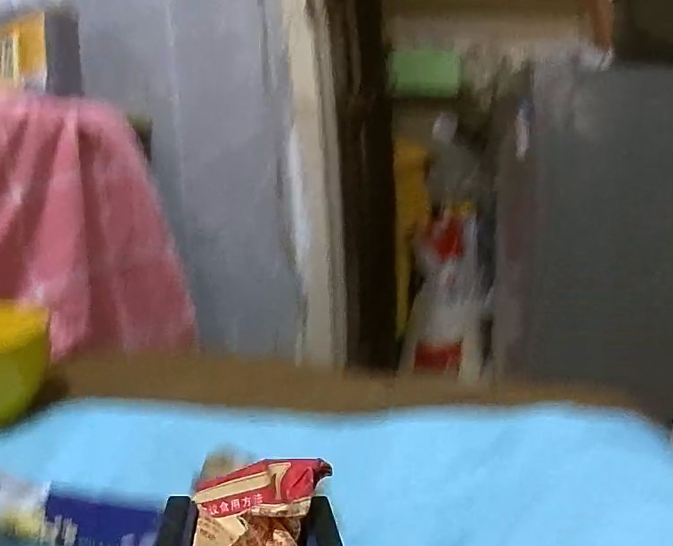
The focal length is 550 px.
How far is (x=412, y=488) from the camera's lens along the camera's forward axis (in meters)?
0.232

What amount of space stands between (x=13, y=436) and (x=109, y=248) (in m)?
0.348

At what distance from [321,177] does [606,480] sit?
59.6cm

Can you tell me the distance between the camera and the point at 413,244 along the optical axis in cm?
165.6

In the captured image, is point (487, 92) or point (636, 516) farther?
point (487, 92)

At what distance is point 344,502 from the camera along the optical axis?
231 mm

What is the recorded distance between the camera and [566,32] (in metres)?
1.765

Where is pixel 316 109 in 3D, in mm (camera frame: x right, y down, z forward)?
(-21, -222, 722)

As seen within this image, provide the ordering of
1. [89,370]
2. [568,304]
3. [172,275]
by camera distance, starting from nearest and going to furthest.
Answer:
[89,370]
[172,275]
[568,304]

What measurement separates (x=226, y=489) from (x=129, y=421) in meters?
0.219

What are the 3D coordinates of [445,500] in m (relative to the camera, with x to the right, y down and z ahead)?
(0.050, 0.095, 0.220)

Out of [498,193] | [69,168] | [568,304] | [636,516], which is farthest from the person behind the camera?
[498,193]

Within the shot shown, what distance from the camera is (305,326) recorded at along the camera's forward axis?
77.8 cm

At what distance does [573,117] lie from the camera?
0.970 metres

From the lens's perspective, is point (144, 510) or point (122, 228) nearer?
point (144, 510)

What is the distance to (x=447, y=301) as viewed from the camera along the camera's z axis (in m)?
1.624

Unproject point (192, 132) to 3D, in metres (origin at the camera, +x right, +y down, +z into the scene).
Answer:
(-0.195, -0.204, 0.744)

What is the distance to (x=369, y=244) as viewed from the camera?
1575 millimetres

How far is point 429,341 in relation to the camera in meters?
1.647

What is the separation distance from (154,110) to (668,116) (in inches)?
37.52

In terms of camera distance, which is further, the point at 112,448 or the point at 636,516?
the point at 112,448

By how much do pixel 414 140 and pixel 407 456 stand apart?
154.7 centimetres

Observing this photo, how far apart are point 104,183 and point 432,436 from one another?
1.615 ft
